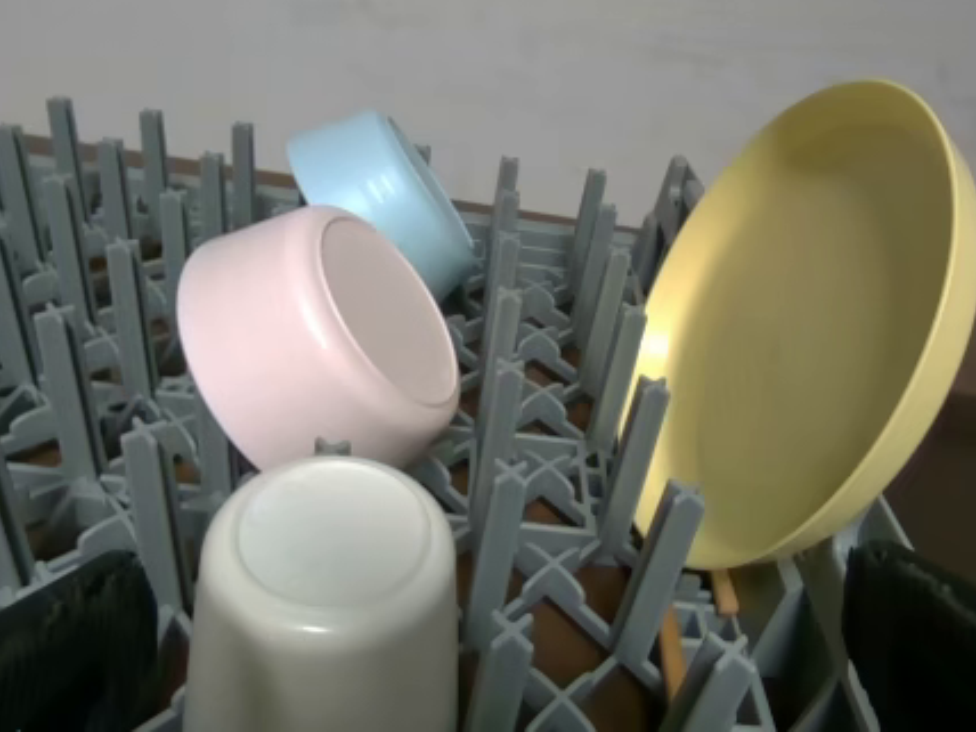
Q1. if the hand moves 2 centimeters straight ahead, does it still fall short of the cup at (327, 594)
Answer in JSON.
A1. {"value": true}

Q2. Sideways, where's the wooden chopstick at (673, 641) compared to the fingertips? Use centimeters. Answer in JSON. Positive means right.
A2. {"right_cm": 6.6}

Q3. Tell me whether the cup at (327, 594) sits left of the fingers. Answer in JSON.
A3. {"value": true}

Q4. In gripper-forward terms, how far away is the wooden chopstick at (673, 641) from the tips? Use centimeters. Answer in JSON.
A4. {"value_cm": 11.6}

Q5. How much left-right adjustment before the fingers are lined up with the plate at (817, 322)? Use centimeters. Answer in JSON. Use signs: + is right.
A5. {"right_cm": 11.9}

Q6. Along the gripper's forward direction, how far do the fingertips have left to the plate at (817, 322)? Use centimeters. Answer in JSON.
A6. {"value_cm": 17.1}

